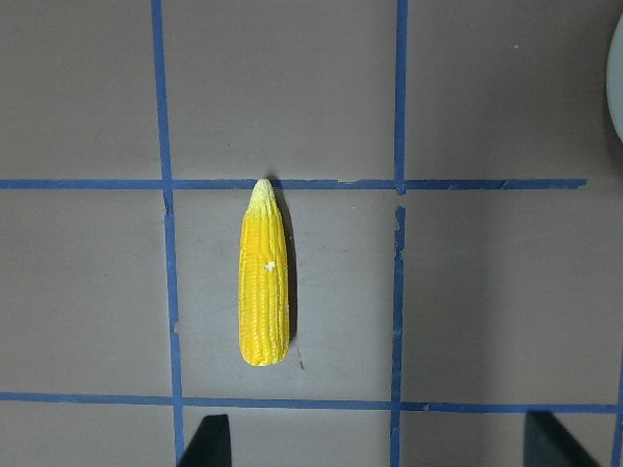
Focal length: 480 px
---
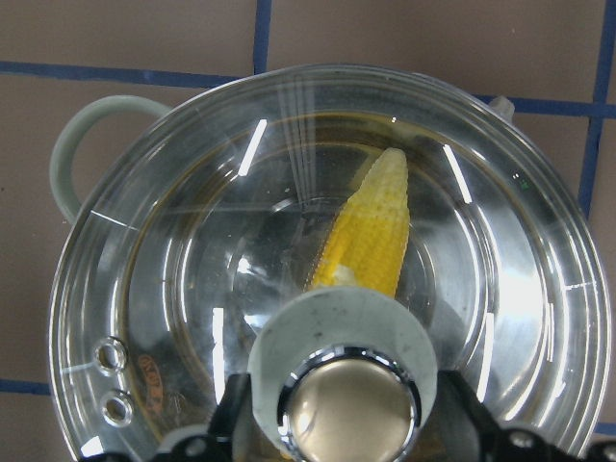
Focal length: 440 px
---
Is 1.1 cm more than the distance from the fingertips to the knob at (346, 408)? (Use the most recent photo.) No
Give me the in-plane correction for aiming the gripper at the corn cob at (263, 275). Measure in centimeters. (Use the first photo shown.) Translate 8.3 cm left and 0.1 cm up.
